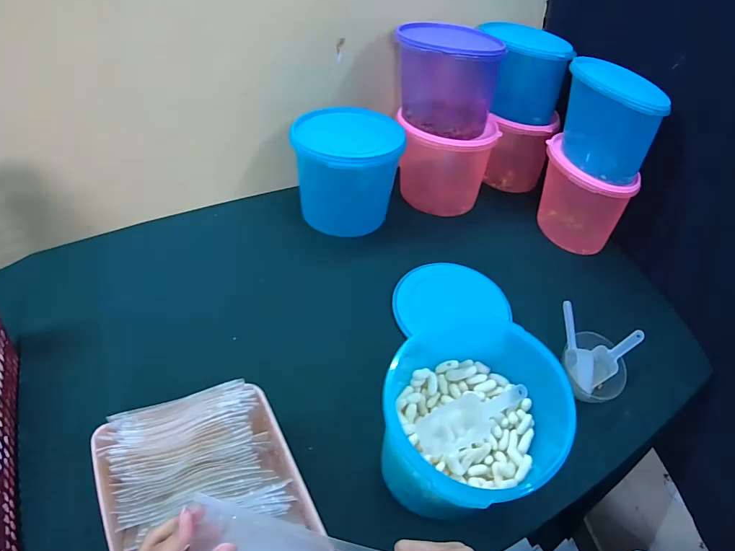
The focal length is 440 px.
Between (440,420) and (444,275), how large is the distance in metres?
0.323

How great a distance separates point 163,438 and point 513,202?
85.6 cm

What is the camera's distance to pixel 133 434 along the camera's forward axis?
1.379ft

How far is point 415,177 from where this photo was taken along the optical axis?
908 millimetres

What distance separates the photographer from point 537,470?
430 millimetres

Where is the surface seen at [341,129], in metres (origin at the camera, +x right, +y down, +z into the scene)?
(-0.039, -0.256, 0.747)

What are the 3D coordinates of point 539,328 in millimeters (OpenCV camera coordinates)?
(301, 87, 725)

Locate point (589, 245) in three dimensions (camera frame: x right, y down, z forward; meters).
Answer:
(0.476, -0.068, 0.859)

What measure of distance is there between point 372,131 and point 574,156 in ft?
1.288

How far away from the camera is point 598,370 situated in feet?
2.165

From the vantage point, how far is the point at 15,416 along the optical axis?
1.569ft

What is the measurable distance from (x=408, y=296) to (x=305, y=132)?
1.097ft

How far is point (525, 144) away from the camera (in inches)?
44.23

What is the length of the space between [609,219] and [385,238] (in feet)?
1.664

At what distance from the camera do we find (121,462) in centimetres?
39.7

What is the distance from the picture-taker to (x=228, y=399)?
0.479m

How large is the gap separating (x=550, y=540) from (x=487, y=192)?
1.071 metres

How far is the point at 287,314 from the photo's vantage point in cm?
72.2
